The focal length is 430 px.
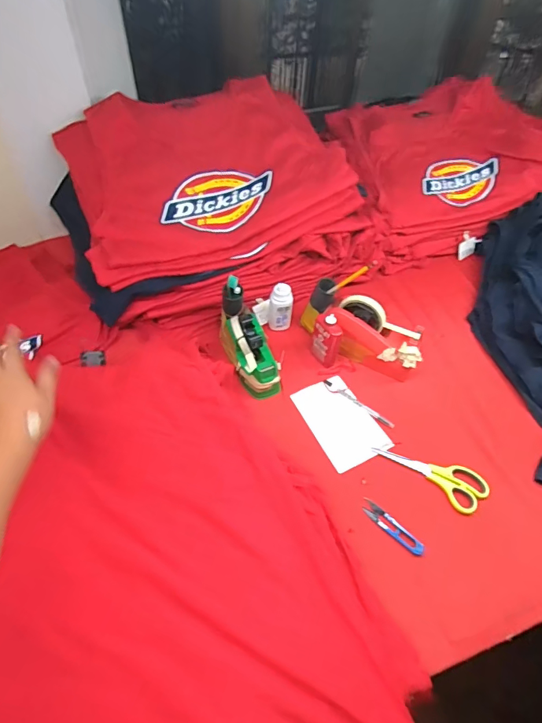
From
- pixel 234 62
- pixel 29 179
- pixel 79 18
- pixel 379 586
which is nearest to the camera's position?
pixel 379 586

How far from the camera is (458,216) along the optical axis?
100.9cm

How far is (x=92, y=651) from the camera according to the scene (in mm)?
479

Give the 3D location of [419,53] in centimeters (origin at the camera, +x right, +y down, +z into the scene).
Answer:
(52.0, -108.3, 151.7)

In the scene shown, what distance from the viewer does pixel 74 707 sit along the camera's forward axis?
0.45 m

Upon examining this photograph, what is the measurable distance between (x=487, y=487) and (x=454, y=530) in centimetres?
9.7

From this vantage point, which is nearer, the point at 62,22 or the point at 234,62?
the point at 62,22

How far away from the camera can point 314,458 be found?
0.70 metres

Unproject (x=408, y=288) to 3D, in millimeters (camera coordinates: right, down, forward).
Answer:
(309, -165, 971)

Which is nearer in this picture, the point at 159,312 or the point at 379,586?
the point at 379,586

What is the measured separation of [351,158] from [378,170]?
0.07 metres

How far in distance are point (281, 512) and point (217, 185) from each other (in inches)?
25.14

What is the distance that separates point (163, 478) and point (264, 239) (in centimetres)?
49.8

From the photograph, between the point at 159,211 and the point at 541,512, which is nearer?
the point at 541,512

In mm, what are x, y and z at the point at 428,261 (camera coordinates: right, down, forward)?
(370, -235, 1015)

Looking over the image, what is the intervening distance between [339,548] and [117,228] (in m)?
0.67

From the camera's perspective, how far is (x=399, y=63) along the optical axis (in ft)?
5.00

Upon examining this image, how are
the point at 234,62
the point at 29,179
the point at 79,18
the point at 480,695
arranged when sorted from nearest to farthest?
the point at 79,18 → the point at 29,179 → the point at 480,695 → the point at 234,62

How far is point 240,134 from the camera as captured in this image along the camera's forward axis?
0.88 metres

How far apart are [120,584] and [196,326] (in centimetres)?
50.0

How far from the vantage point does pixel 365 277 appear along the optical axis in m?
0.97

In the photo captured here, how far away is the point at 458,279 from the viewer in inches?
38.74

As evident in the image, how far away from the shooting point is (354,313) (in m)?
0.80
